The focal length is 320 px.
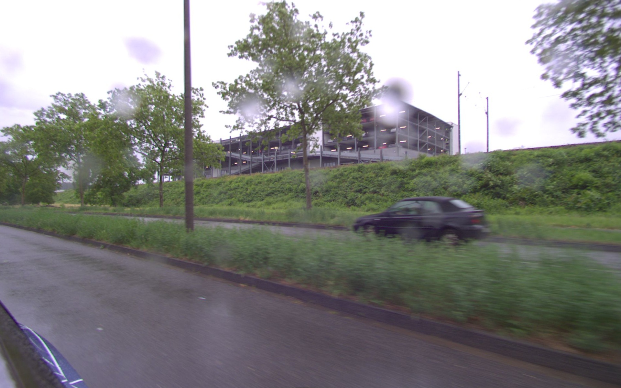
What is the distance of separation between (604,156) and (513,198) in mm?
6935

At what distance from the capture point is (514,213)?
797 cm

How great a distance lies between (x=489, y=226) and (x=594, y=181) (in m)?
19.3

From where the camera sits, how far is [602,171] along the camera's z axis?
21896 millimetres

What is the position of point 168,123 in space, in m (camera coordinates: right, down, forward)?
(-10.58, -5.16, 24.86)

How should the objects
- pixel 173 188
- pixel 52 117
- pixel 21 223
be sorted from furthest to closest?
pixel 173 188
pixel 52 117
pixel 21 223

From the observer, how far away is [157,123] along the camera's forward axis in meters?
26.2

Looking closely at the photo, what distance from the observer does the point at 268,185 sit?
46.5 m

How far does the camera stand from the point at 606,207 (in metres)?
19.0

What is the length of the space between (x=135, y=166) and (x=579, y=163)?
74.6 meters

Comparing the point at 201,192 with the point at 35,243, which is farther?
the point at 201,192

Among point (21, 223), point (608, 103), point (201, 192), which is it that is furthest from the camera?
point (201, 192)

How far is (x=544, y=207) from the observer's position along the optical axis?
67.1 ft

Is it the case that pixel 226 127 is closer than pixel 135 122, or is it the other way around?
pixel 226 127

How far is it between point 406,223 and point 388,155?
206 feet

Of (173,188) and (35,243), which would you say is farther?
(173,188)

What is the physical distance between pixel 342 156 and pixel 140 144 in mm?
49004

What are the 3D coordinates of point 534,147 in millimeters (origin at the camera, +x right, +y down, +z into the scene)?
(20560, -4003, 29014)

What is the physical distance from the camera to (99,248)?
31.4ft

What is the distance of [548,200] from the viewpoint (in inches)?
839

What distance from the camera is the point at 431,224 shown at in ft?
29.4

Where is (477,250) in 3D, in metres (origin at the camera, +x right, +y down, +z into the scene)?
(4.44, 1.45, 8.33)

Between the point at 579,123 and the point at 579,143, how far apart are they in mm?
21236
